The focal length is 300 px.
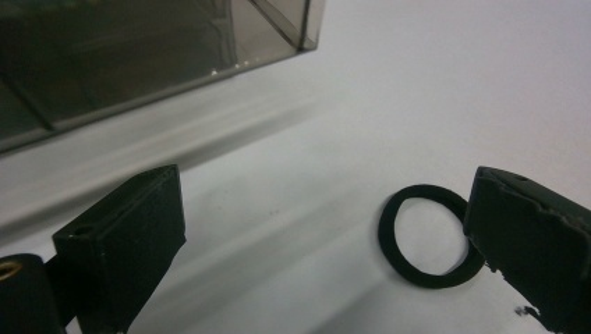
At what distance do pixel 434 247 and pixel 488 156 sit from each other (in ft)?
0.233

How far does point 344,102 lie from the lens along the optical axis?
187 mm

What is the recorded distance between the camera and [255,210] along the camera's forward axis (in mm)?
139

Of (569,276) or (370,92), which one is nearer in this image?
(569,276)

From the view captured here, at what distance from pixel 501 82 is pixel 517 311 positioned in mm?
157

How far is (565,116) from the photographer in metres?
0.193

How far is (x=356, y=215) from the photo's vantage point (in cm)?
14.1

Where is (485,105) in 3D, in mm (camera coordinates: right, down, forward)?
(123, -40, 194)

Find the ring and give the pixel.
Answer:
(427,237)

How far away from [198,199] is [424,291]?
105mm

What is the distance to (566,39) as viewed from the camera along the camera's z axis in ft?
0.826

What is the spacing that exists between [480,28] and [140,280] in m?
0.303

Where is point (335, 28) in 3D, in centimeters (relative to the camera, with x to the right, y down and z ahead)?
(3.1, -11.0, 23.8)

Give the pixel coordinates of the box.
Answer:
[141,57]

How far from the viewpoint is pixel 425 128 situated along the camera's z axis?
0.178 m

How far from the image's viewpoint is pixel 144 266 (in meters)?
0.072

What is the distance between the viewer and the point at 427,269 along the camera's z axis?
0.417 feet

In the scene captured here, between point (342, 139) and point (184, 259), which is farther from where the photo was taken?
point (342, 139)

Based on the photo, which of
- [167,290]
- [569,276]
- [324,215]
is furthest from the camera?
[324,215]
